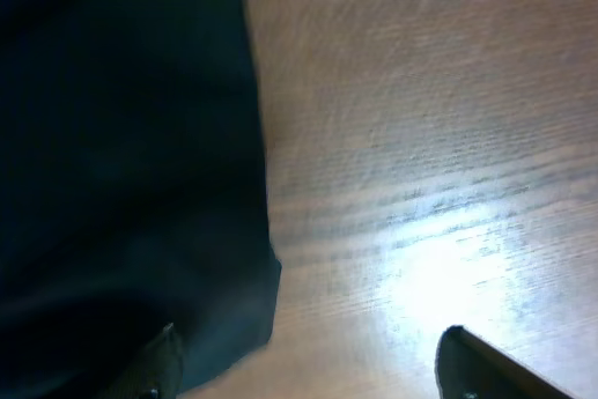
[request] Sideways, where's the cloth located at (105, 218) compared to the fingertips? Give it in centimetres.
[reply] Maybe 6.9 centimeters left.
[request] How far does the cloth lie from the point of view of this shot? Give it in centimetres.
[reply] Roughly 12.7 centimeters.
[request] Up or down, in the image from the gripper's camera, to point the fingers at the cloth?
[reply] Nudge it up.
